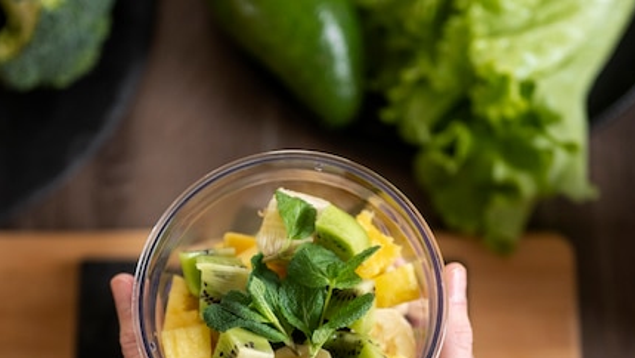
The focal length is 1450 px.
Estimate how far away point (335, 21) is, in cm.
67.2
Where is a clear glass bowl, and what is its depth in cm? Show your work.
Pixel: (239, 213)
Edge pixels: (136, 272), (443, 264)
Apparent size = √((443 − 136)² + (272 − 264)²) = 307 px
Actual size ≈ 12.3 cm
Depth = focal length × actual size ÷ apparent size = 1450 × 12.3 ÷ 307 = 58.1 cm
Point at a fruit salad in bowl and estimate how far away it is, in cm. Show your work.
Pixel: (290, 302)
Edge pixels: (139, 338), (440, 269)
Apparent size = √((440 − 139)² + (338 − 269)²) = 309 px
Actual size ≈ 11.5 cm
Depth = focal length × actual size ÷ apparent size = 1450 × 11.5 ÷ 309 = 54.0 cm
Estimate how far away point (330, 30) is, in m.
0.670
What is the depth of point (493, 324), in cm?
67.3
